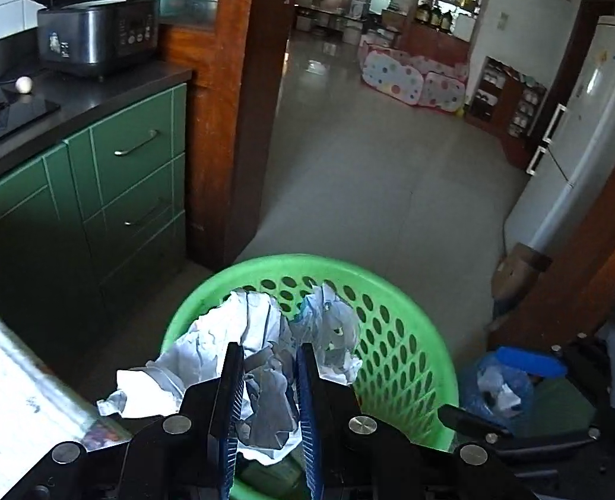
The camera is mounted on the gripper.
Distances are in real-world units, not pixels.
What's the spatial distance between point (193, 181) and point (383, 148)?
=> 174.5 centimetres.
The green perforated basket at (393, 348) vs point (9, 116): is the first one farther from the camera? If something is missing from the image, reply "null".
=> Nope.
